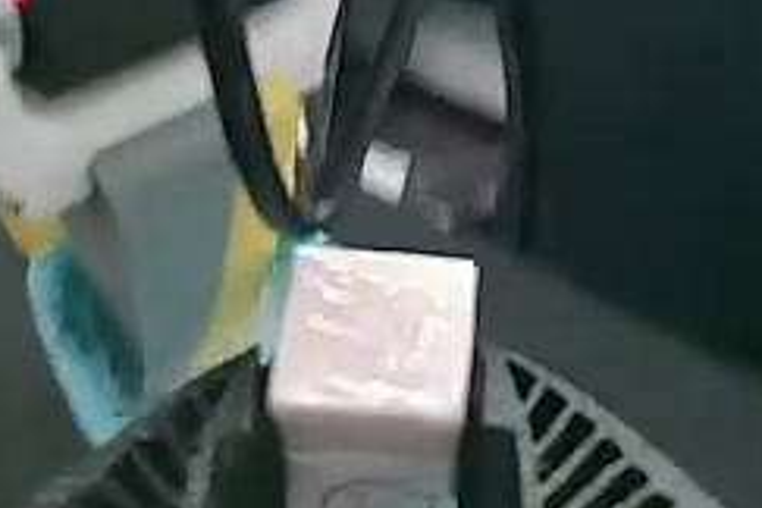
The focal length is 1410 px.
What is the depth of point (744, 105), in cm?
75.1
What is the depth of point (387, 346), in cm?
12.5
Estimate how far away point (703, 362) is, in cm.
51.3
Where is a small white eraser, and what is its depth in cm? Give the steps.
Pixel: (368, 327)
Edges: (288, 460), (456, 475)
Apparent span = √((456 − 288)² + (475 − 460)²) = 169 px
True span ≈ 1.5 cm
Depth = focal length × true span ÷ apparent span = 1410 × 1.5 ÷ 169 = 12.5 cm
